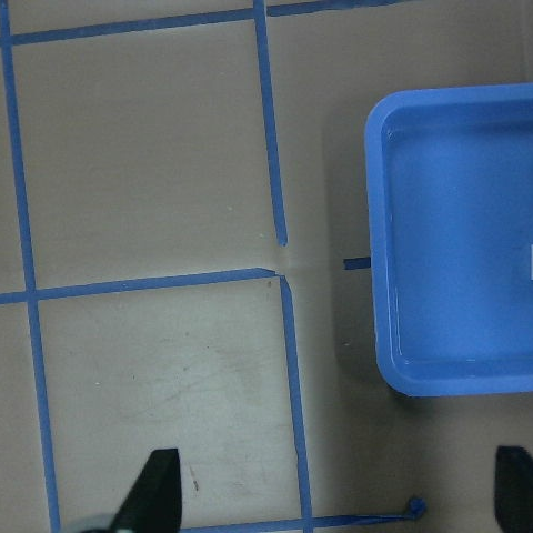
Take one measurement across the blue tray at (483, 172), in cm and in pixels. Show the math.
True size ≈ 26.3 cm
Edges: (507, 85), (523, 389)
Size in the image = √((523 − 507)² + (389 − 85)²) = 304 px
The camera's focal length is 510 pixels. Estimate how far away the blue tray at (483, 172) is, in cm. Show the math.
Depth = focal length × true size / size in the image = 510 × 26.3 / 304 = 44.1 cm
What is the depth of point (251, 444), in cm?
48.7
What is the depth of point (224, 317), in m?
0.484
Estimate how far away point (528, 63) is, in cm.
47.1
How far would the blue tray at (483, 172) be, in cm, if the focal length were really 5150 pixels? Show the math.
Depth = focal length × true size / size in the image = 5150 × 26.3 / 304 = 445.5 cm
